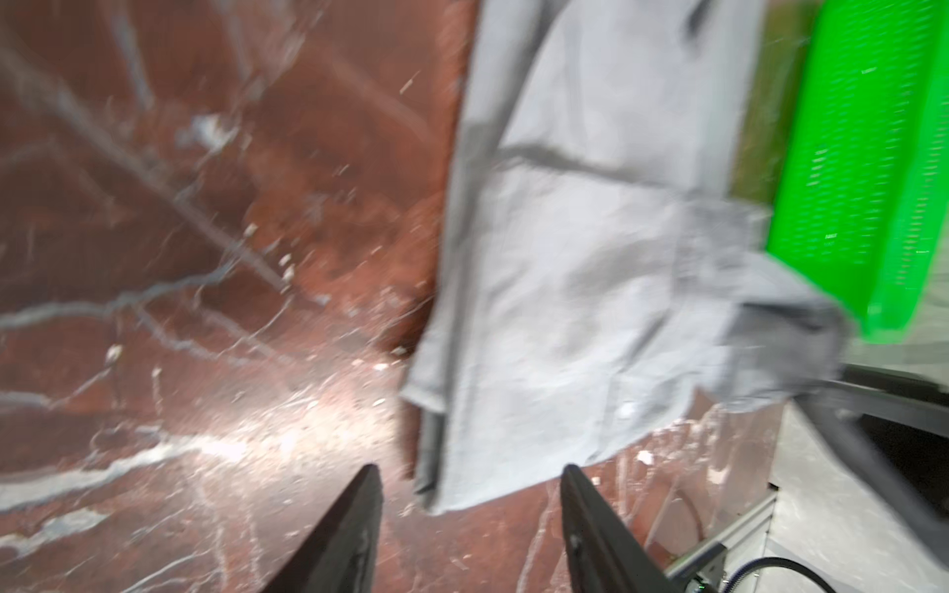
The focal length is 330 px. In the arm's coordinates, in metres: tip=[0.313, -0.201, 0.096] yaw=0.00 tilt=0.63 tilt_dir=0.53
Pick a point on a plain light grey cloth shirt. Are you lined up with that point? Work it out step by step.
Plain light grey cloth shirt: pixel (614, 297)
Spot straight below the gripper: (376, 380)
Gap right in the image ≈ 0.107 m
Gap up in the image ≈ 0.036 m
Image right, in the arm's axes = (cos(yaw), sin(yaw)) = (cos(0.00), sin(0.00)) = (1.000, 0.000)
Image up, in the arm's axes = (-sin(yaw), cos(yaw)) = (0.000, 1.000)
Move = gap right × image right + gap up × image up = 0.107 × (1.000, 0.000) + 0.036 × (0.000, 1.000) = (0.107, 0.036) m
New position = tip + move = (0.313, -0.201) + (0.107, 0.036) = (0.420, -0.165) m
Length of the move = √(0.107² + 0.036²) = 0.113 m
Lined up (within 0.02 m)? 0.113 ≥ 0.02, so no
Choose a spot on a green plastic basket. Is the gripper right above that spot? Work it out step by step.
Green plastic basket: pixel (865, 182)
Spot straight below the gripper: (376, 380)
Gap right in the image ≈ 0.433 m
Gap up in the image ≈ 0.112 m
Image right, in the arm's axes = (cos(yaw), sin(yaw)) = (cos(0.00), sin(0.00)) = (1.000, 0.000)
Image up, in the arm's axes = (-sin(yaw), cos(yaw)) = (0.000, 1.000)
Move = gap right × image right + gap up × image up = 0.433 × (1.000, 0.000) + 0.112 × (0.000, 1.000) = (0.433, 0.112) m
New position = tip + move = (0.313, -0.201) + (0.433, 0.112) = (0.746, -0.089) m
Length of the move = √(0.433² + 0.112²) = 0.447 m
Lined up (within 0.02 m)? 0.447 ≥ 0.02, so no
